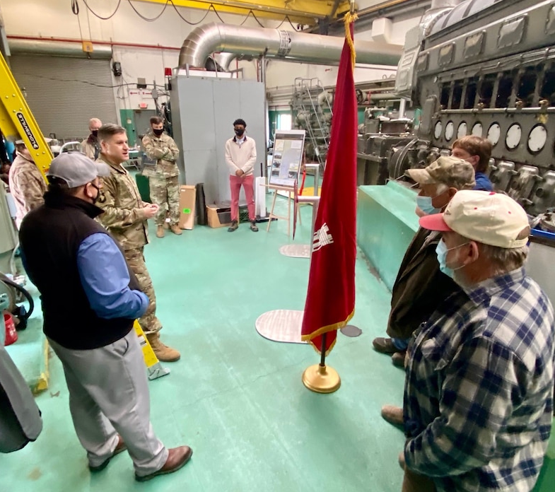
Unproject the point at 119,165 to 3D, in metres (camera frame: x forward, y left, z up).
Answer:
(2.37, 1.12, 0.57)

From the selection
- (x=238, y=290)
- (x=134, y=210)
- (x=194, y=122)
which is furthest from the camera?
(x=194, y=122)

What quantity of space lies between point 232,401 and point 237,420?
171mm

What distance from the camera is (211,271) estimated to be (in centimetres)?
422

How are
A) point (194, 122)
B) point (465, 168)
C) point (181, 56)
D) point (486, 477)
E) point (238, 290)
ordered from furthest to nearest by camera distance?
point (181, 56) > point (194, 122) > point (238, 290) > point (465, 168) > point (486, 477)

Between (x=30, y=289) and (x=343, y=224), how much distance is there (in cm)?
358

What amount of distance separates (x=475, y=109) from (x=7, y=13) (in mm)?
12847

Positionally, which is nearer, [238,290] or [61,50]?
[238,290]

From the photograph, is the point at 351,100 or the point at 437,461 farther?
the point at 351,100

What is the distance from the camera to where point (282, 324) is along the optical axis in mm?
3122

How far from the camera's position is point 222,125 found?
5.95 m

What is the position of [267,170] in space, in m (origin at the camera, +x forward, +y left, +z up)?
(6.67, 0.20, 1.51)

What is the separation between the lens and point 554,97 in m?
2.80

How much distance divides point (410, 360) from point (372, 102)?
33.8ft

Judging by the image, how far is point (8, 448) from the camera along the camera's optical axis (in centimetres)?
122

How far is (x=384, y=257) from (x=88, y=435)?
3.25 m

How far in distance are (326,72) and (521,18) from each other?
988cm

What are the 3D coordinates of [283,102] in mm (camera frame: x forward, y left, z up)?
(13876, -267, 6022)

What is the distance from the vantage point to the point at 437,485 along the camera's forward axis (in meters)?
1.13

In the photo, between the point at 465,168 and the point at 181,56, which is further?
the point at 181,56

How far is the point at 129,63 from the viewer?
11.4 meters

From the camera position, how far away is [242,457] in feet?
6.26

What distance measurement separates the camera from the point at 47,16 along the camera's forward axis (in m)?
10.1
